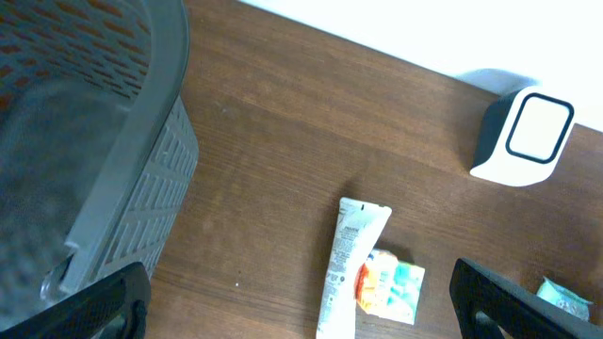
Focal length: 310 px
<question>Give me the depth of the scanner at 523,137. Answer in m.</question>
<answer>Approx. 0.404 m</answer>
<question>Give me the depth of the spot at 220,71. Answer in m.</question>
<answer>Approx. 0.448 m</answer>
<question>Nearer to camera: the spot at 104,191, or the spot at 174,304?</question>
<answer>The spot at 104,191</answer>
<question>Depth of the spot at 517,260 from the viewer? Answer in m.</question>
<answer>Approx. 0.454 m</answer>
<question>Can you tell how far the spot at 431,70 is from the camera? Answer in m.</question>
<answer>Approx. 0.484 m</answer>
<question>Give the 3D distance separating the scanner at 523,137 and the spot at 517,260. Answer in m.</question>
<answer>Approx. 0.189 m</answer>
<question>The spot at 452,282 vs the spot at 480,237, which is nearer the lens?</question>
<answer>The spot at 452,282</answer>
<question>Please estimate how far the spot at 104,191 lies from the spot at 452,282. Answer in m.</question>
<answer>Approx. 0.171 m</answer>
